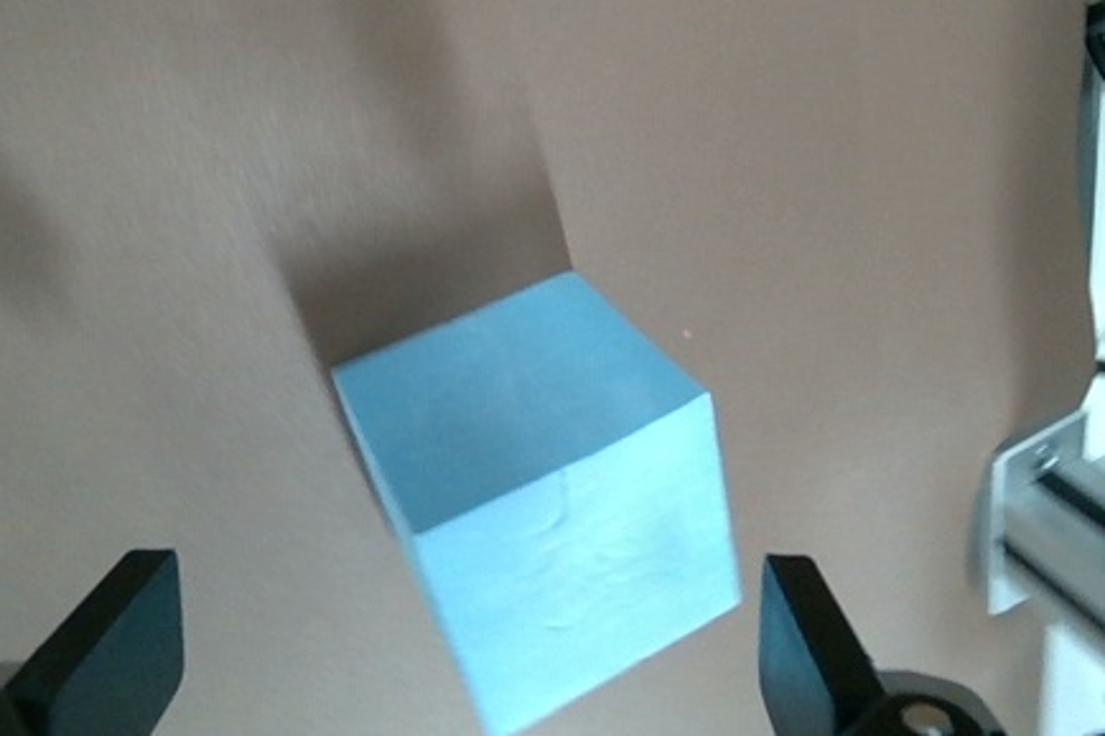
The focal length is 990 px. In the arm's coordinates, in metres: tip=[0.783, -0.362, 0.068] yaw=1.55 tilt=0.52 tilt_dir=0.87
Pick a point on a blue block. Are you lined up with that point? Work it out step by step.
Blue block: at (538, 449)
Going straight down, the gripper lands at: (445, 564)
Gap right in the image ≈ 0.021 m
Gap up in the image ≈ 0.013 m
Image right, in the arm's axes = (cos(yaw), sin(yaw)) = (cos(1.55), sin(1.55)) = (0.021, 1.000)
Image up, in the arm's axes = (-sin(yaw), cos(yaw)) = (-1.000, 0.021)
Move = gap right × image right + gap up × image up = 0.021 × (0.021, 1.000) + 0.013 × (-1.000, 0.021) = (-0.013, 0.021) m
Goal = tip + move = (0.783, -0.362) + (-0.013, 0.021) = (0.770, -0.341) m
Distance to move = √((-0.013)² + 0.021²) = 0.025 m
Lined up (within 0.02 m)? 0.025 ≥ 0.02, so no
